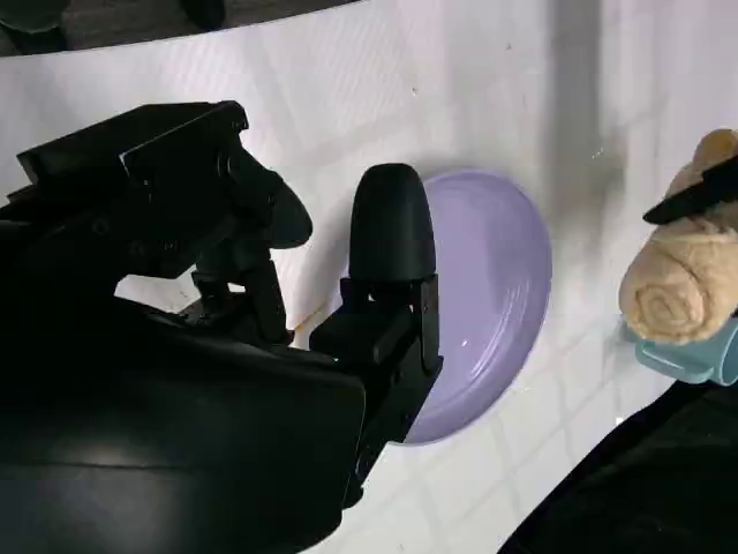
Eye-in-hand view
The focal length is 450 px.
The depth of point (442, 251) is 30.1 cm.
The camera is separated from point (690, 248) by 27.0 cm.
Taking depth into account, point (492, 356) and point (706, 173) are 18.8 cm apart.
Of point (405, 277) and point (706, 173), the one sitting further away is point (706, 173).
